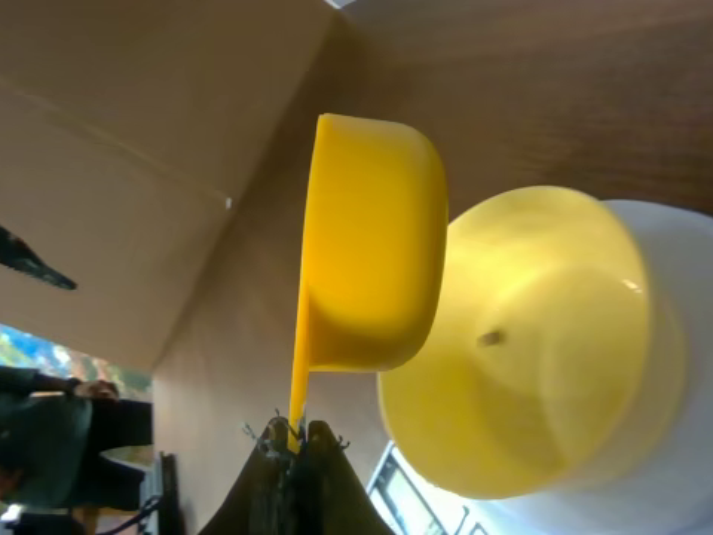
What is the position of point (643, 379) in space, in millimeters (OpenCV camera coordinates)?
(79, 31, 142)

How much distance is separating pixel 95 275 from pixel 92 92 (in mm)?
331

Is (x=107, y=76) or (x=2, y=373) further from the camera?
(x=2, y=373)

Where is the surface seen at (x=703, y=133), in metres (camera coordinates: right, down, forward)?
(0.165, -0.064, 0.248)

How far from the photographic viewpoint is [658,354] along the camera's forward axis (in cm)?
15.2

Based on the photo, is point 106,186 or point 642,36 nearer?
point 642,36

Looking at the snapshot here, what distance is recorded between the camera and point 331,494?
0.209 ft

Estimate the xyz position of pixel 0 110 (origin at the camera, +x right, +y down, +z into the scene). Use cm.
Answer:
(-59.5, -26.3, 74.2)

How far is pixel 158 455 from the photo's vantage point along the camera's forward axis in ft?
2.159

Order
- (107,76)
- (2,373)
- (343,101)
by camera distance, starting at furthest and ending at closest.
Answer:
1. (2,373)
2. (107,76)
3. (343,101)

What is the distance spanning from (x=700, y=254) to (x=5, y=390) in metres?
1.826

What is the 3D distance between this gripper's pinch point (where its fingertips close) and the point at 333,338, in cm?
2.4

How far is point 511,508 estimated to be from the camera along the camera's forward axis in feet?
0.690

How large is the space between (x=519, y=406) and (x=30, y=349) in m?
2.575

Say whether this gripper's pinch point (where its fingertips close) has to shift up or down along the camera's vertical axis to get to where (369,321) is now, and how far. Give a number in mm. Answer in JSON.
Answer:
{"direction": "up", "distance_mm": 23}

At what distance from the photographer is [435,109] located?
461 millimetres

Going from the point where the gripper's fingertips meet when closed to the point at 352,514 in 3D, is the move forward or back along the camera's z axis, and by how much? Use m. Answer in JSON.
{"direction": "back", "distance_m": 0.035}

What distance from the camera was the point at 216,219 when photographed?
3.006 feet

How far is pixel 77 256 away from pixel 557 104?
32.86 inches

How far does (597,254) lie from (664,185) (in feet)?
0.290

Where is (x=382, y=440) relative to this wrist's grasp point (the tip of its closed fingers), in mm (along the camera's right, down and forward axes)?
(27, 83, 238)

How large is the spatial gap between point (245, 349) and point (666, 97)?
19.06 inches

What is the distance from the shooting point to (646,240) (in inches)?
7.95

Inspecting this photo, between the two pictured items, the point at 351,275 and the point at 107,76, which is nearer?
the point at 351,275

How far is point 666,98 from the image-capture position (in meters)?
0.272

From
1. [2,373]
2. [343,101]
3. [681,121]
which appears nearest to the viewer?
[681,121]

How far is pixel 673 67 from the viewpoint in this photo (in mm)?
276
